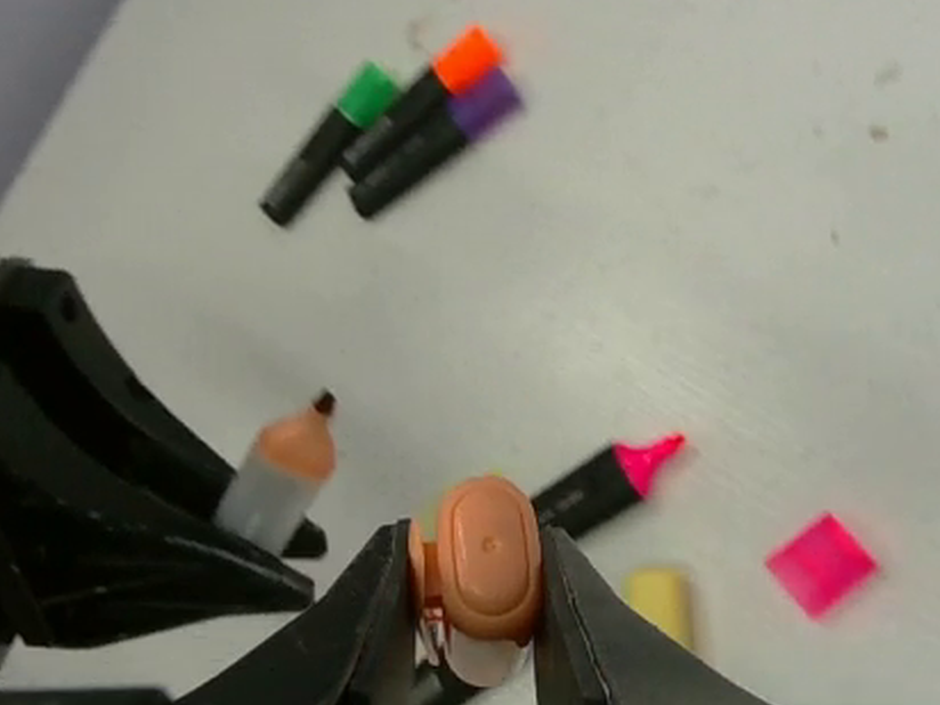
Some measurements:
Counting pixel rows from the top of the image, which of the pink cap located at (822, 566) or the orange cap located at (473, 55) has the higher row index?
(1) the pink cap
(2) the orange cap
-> 1
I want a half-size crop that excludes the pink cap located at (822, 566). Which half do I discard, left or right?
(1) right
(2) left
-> 1
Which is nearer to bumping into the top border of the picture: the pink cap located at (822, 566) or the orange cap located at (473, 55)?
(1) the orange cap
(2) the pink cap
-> 1
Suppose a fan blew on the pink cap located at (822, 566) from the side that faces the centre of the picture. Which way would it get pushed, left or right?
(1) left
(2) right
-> 2
